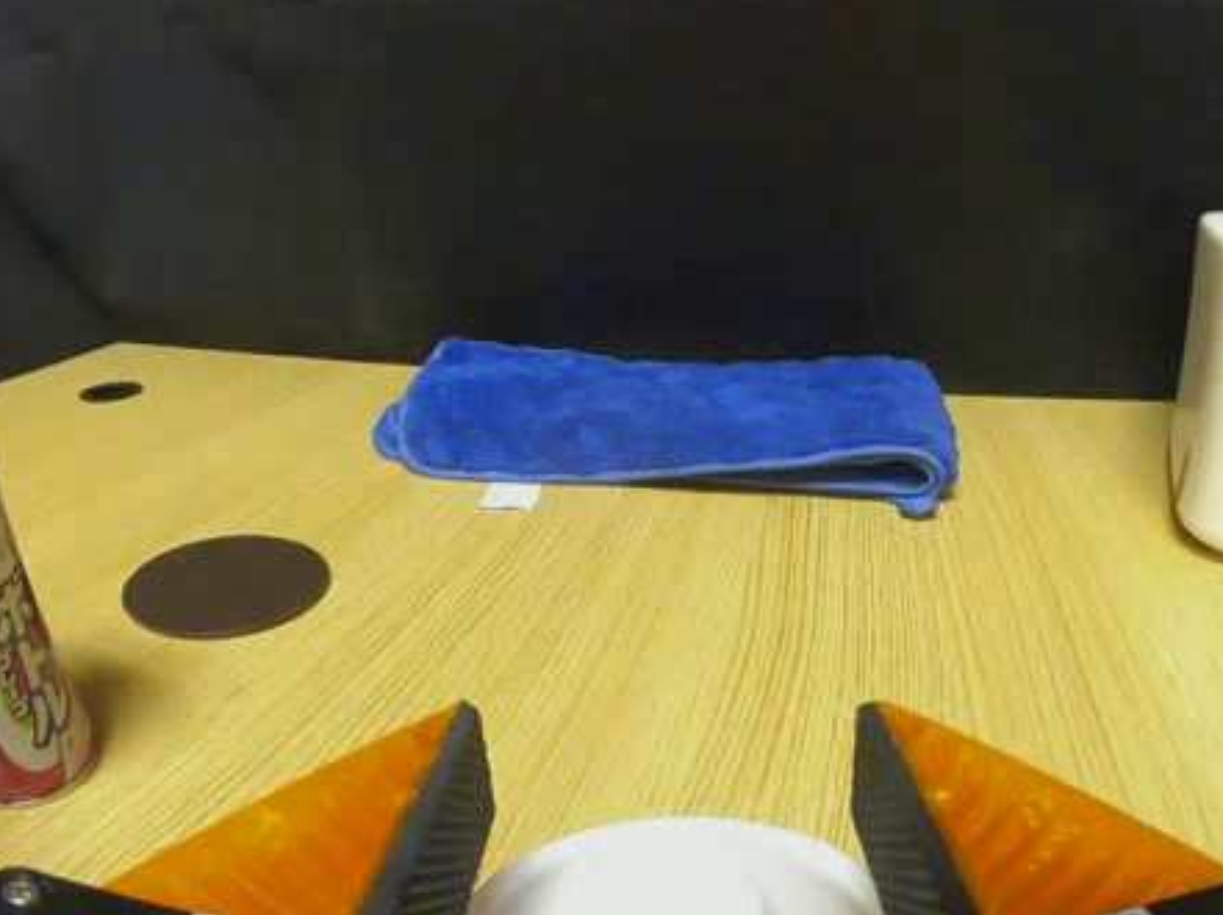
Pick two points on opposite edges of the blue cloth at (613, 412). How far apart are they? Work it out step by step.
Actual size ≈ 29.8 cm
Opposite edges: (407, 395), (951, 441)
Size in the image = √((951 − 407)² + (441 − 395)²) = 546 px
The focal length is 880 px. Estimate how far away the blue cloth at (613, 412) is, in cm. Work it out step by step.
Depth = focal length × actual size ÷ size in the image = 880 × 29.8 ÷ 546 = 48.0 cm
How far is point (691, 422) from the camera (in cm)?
46.1
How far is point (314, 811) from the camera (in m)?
0.10
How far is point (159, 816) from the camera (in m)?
0.20
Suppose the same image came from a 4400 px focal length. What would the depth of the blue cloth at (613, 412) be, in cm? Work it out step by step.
Depth = focal length × actual size ÷ size in the image = 4400 × 29.8 ÷ 546 = 240.1 cm
